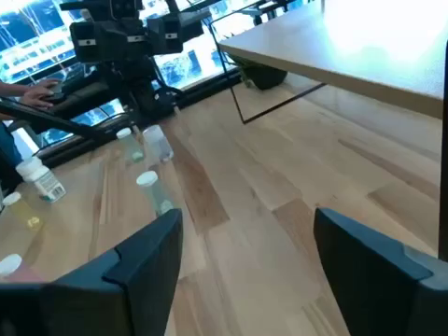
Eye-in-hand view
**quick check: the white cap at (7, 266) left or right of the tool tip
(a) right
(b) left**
(b) left

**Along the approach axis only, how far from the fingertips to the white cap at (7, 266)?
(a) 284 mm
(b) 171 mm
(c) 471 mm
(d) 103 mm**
(b) 171 mm

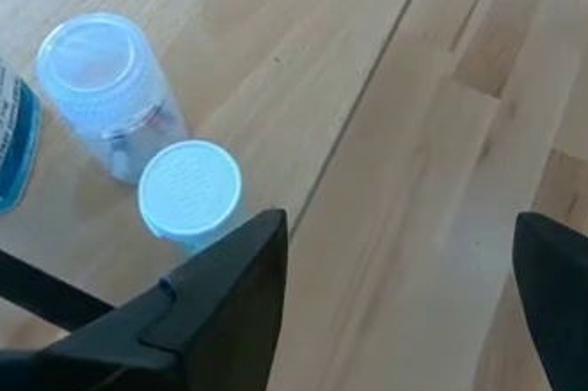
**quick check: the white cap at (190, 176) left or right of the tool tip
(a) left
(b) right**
(a) left

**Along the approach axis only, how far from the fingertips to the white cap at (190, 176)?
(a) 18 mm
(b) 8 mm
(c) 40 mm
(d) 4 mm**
(c) 40 mm

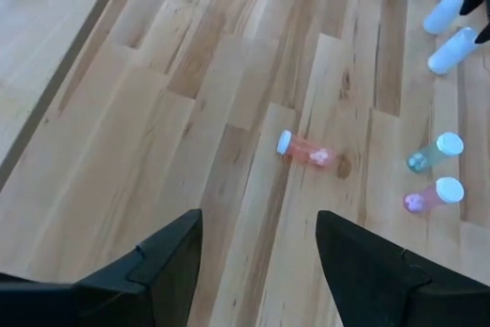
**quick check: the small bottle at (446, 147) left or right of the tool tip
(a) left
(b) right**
(b) right

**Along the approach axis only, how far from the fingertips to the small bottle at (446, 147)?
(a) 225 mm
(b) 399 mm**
(a) 225 mm

